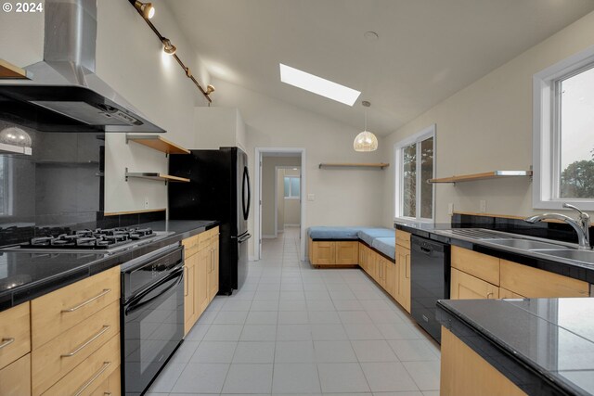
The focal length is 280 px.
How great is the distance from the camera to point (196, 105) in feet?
14.5

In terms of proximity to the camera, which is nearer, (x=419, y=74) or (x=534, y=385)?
(x=534, y=385)

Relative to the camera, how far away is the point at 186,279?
7.38 feet

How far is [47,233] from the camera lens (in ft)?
5.53

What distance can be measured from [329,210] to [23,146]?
14.5 feet

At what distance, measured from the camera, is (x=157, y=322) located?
1.74 meters

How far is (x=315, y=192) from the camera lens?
5.33 metres

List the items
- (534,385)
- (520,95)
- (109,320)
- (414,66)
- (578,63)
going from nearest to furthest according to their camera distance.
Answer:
1. (534,385)
2. (109,320)
3. (578,63)
4. (520,95)
5. (414,66)

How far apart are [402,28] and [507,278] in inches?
84.6

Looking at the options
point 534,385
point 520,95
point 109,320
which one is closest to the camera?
point 534,385

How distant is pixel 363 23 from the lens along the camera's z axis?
8.20ft

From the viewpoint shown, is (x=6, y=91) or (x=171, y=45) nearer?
(x=6, y=91)

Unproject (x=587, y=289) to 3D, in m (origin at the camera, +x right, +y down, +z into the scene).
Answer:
(1.23, 0.39, 1.16)

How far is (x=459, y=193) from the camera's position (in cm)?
302

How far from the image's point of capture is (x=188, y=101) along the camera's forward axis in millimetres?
4066

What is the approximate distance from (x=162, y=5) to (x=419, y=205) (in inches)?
167

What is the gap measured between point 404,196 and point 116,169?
13.9ft

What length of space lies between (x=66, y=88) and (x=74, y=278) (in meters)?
0.95

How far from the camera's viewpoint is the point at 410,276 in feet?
8.77

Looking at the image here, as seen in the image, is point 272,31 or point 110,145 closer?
point 110,145

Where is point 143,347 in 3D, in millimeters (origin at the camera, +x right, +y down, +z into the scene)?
(-878, 854, 1573)

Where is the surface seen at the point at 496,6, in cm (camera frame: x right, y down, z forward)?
(140, -135, 193)

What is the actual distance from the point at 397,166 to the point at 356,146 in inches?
58.9
